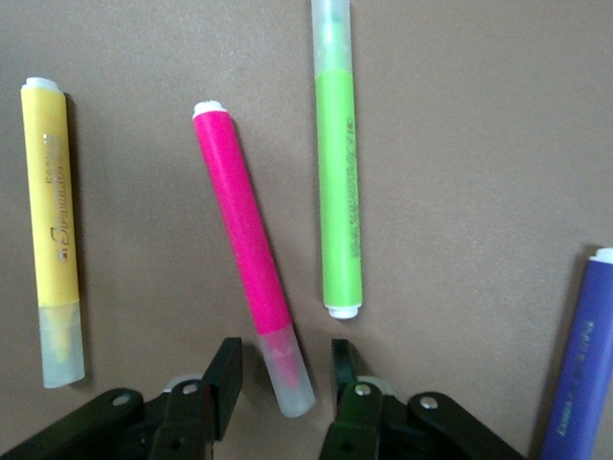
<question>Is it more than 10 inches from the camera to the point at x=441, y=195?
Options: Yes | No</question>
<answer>No</answer>
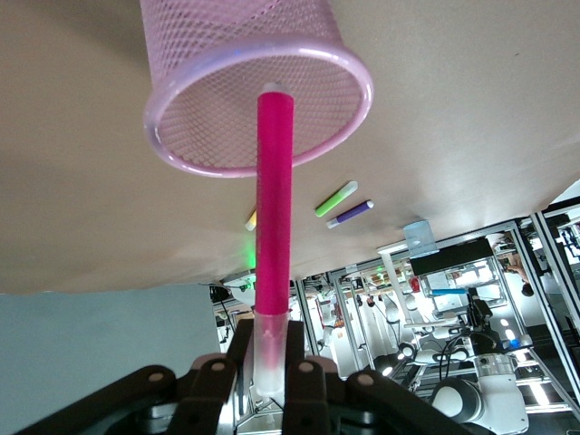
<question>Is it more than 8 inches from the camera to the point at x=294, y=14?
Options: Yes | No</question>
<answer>No</answer>
